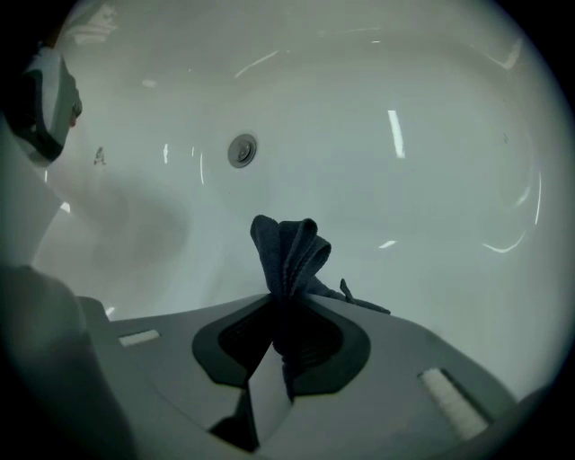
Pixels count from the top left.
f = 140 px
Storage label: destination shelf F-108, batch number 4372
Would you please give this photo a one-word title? Basin
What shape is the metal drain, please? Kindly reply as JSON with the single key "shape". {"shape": "round"}
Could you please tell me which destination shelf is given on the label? Shelf F-108
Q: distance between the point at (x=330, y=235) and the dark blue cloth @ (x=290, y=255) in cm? roughly 10.7 centimetres
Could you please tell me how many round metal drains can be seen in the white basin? One drain
